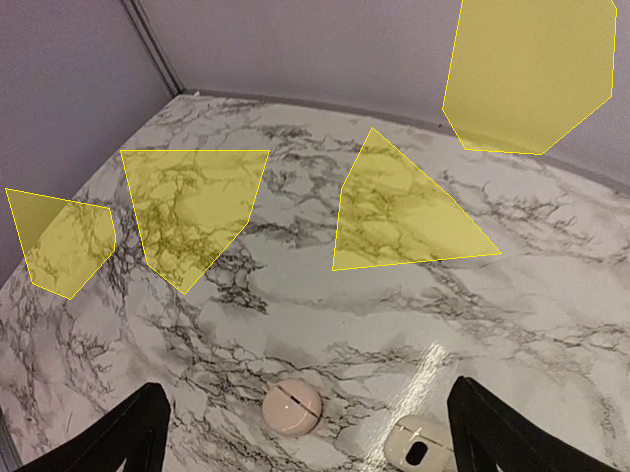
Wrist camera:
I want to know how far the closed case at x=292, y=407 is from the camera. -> About 250 mm from the camera.
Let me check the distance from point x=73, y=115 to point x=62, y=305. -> 430 mm or so.
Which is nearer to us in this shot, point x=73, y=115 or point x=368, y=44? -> Point x=368, y=44 is the nearer one.
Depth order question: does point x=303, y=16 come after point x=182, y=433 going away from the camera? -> yes
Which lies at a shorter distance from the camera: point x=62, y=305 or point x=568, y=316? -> Point x=568, y=316, I think.
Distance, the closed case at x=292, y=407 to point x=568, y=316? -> Looks like 264 mm.
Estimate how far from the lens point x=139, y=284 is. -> Estimated at 400 mm.
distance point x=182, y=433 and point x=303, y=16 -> The distance is about 553 mm.
